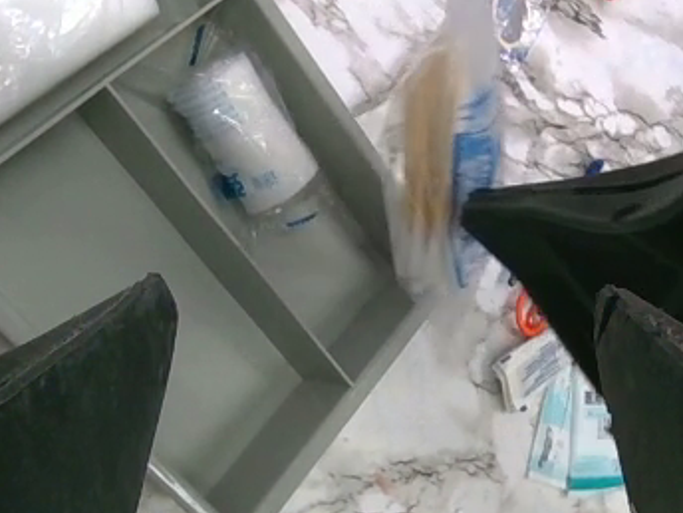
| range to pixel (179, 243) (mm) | 297 |
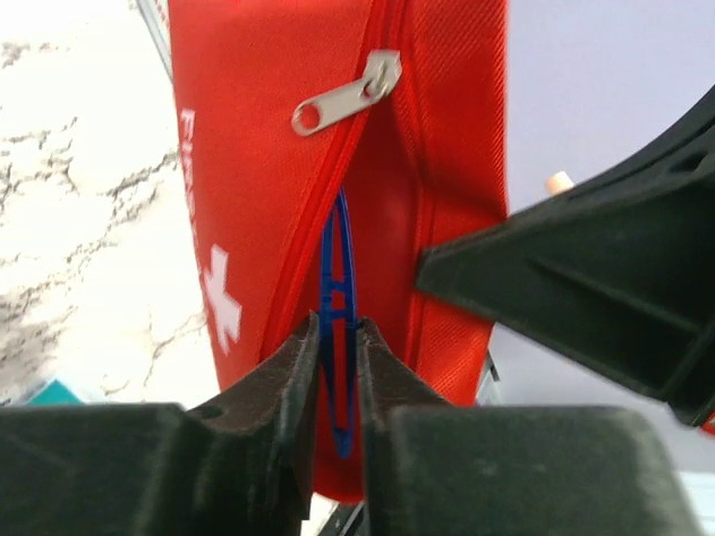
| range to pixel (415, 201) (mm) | 133 |
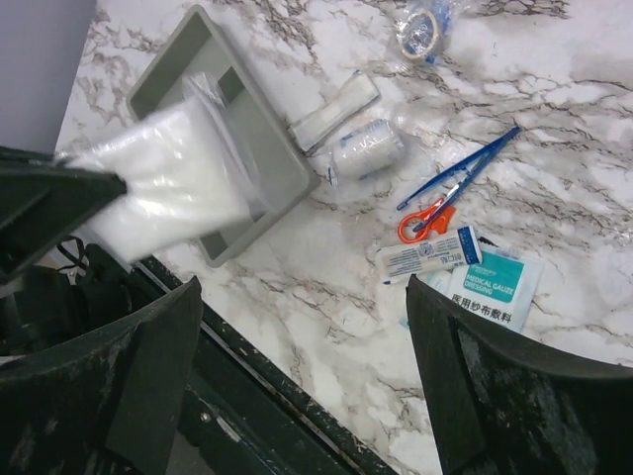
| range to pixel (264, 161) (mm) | 396 |
